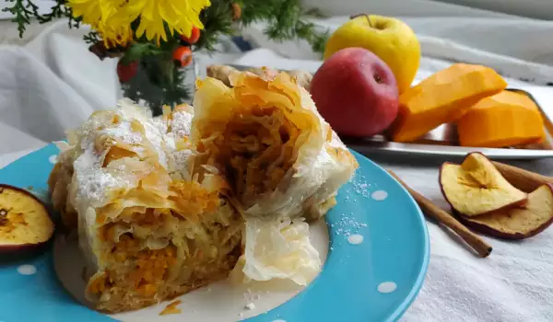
Check whether the pumpkin wedge located at <443, 98> measures more than 7 cm from side to side. Answer yes or no.
Answer: no
the red apple how wide
Answer: For the red apple, the width is 6.5 cm.
